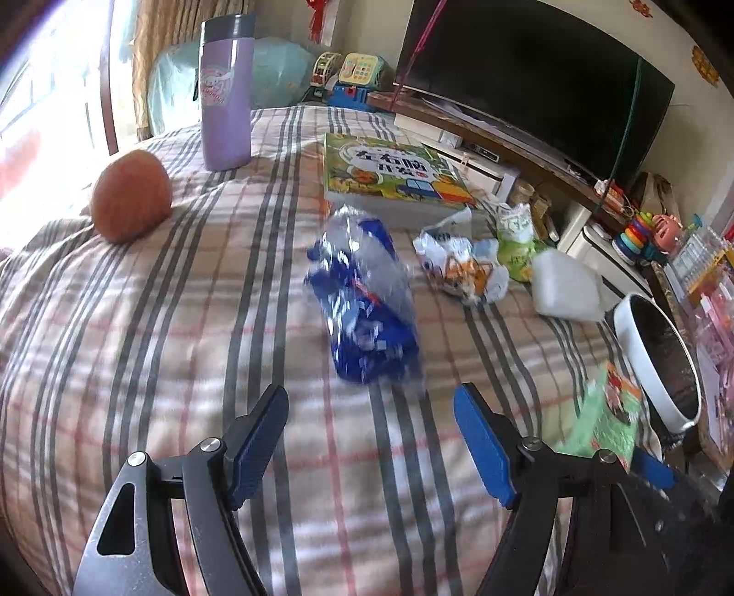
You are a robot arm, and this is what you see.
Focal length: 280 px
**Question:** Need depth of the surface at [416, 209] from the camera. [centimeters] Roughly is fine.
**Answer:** That's 24 cm.

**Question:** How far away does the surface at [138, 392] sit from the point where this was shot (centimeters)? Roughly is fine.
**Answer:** 11 cm.

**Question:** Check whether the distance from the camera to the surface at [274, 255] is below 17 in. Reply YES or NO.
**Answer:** YES

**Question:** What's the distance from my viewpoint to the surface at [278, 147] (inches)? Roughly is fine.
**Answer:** Its depth is about 12 in.

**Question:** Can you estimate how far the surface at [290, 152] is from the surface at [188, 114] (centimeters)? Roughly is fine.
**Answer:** Roughly 137 cm in a straight line.

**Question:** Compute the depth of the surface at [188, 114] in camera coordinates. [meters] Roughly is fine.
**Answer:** The surface at [188, 114] sits about 0.96 m away.

